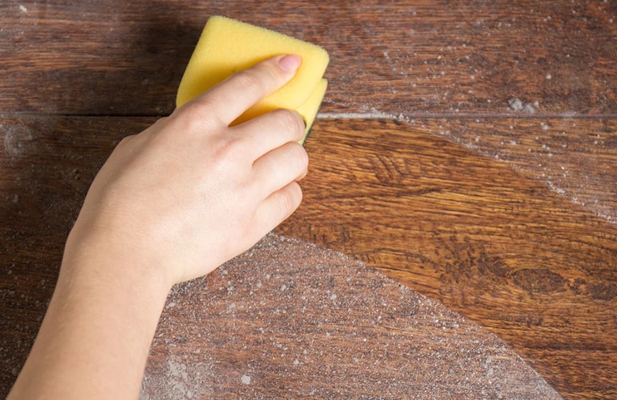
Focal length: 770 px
[INFO] the yellow sponge at column 247, row 52 depth (from camera): 17 in
